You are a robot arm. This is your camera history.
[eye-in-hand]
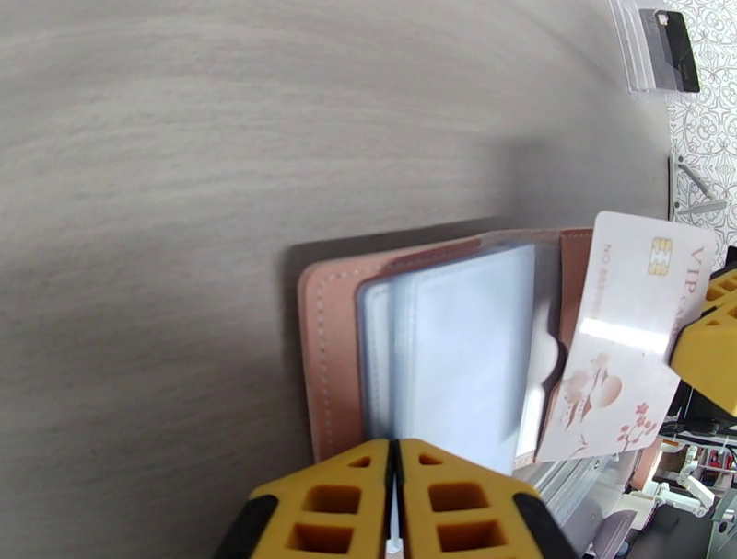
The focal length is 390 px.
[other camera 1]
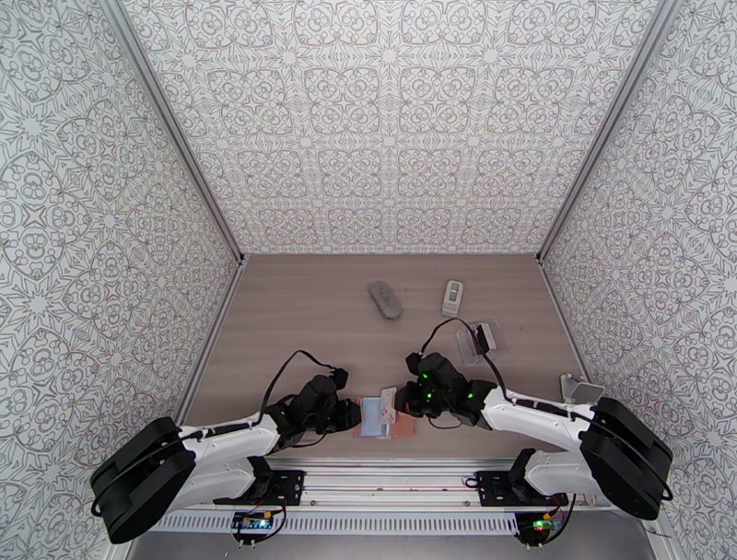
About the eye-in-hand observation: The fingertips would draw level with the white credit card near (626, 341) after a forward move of 0.020 meters.
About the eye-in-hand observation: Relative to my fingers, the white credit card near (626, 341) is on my right.
